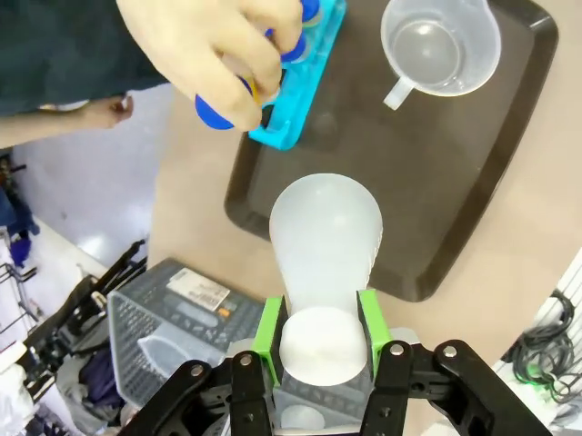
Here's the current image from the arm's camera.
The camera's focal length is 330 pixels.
[request] Could you check which is nearer to the camera, pixel (216, 167) or the flask near (326, 227)?
[reply] The flask near (326, 227)
[request] Camera-to-pixel (327, 45) range? In inches, please. A rough figure will do.
[reply] 12 in
[request] What is the true 3D distance from pixel (512, 246) to the flask near (326, 227)? In inches, please. A rough figure will do.
[reply] 12 in
[request] Work out how far pixel (48, 225) is from pixel (443, 213). In inches, please. A rough figure will do.
[reply] 105 in
[request] Looking at this photo, is pixel (512, 246) farther from the camera than pixel (48, 225)?
[reply] No
